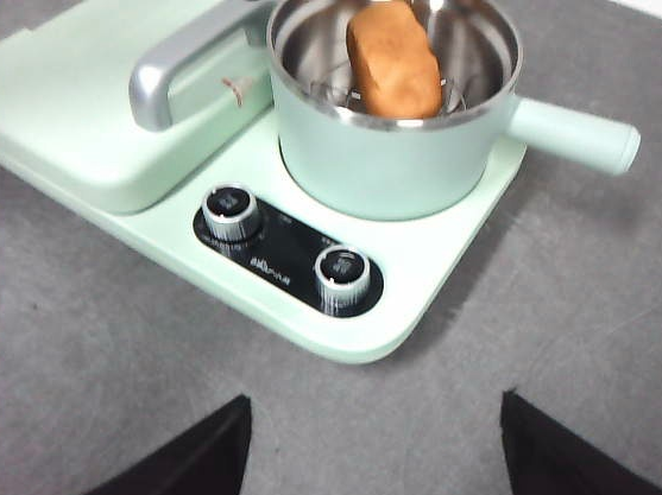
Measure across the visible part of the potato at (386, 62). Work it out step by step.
Actual size: about 5.3 cm
Opposite edges: (352, 70), (432, 53)
Size in pixels = sqrt((432 - 352)^2 + (70 - 53)^2) = 82 px
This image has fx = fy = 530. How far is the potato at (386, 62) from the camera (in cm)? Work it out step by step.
Depth = focal length * actual size / size in pixels = 530 * 5.3 / 82 = 34.3 cm
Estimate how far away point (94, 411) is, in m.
0.335
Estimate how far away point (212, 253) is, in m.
0.336
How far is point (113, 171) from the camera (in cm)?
32.7
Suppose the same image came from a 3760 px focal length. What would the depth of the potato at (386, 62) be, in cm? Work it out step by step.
Depth = focal length * actual size / size in pixels = 3760 * 5.3 / 82 = 243.0 cm
